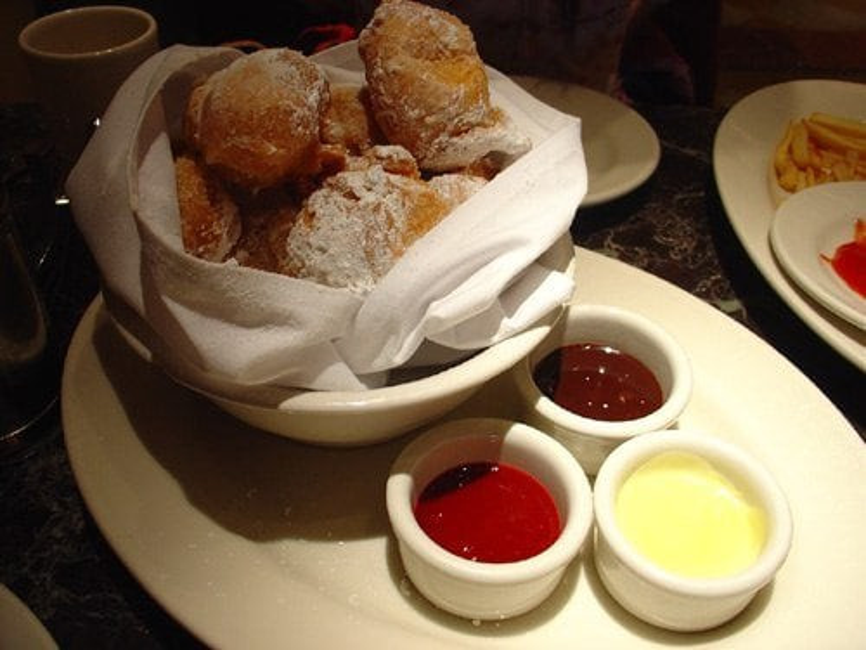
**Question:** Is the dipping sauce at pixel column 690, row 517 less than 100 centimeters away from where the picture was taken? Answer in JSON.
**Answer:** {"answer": true}

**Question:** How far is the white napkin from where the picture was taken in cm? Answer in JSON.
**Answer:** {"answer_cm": 44.8}

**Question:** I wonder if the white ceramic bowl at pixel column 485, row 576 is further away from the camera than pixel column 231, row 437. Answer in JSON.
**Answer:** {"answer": false}

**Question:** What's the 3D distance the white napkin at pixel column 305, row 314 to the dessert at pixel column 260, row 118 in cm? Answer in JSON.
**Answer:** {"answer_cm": 7.5}

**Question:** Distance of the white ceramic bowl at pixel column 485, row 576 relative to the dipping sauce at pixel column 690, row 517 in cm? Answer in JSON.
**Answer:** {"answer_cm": 8.3}

